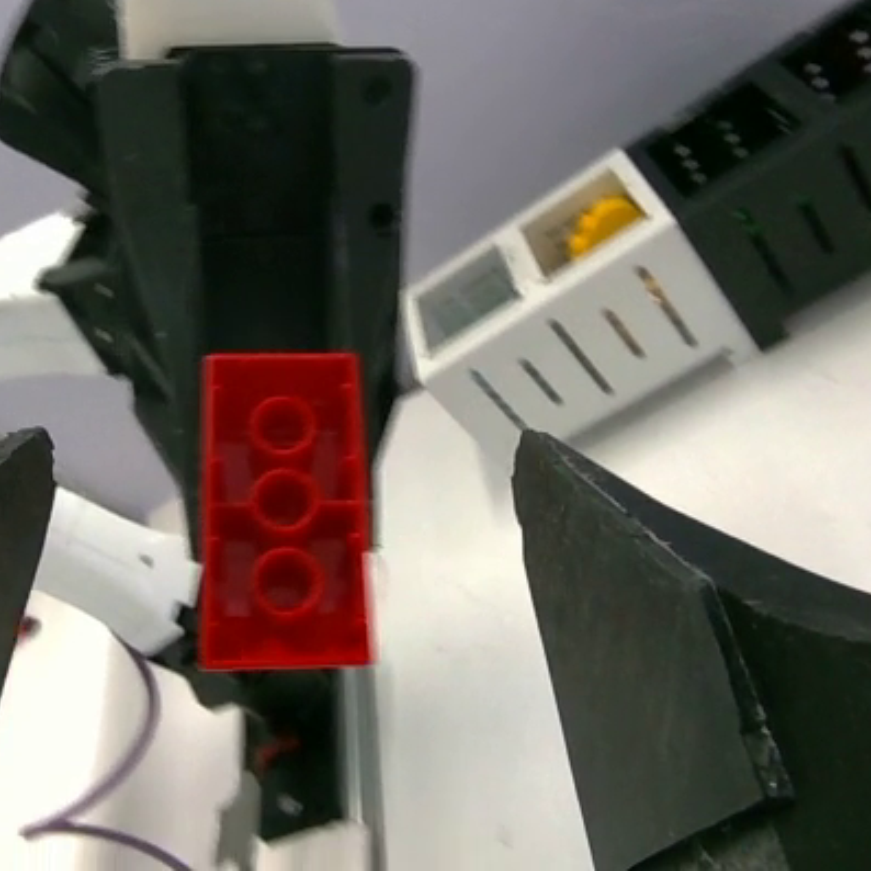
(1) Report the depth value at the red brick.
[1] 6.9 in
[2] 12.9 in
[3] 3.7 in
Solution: [1] 6.9 in
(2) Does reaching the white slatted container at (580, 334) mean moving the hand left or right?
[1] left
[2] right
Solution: [2] right
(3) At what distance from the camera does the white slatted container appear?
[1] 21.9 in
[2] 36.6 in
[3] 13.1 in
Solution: [1] 21.9 in
